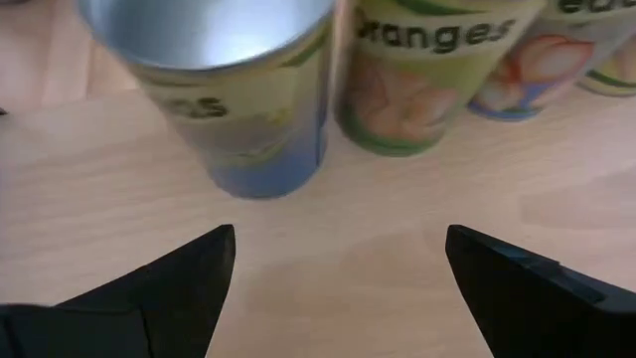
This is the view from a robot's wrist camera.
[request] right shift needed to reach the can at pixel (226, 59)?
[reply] No
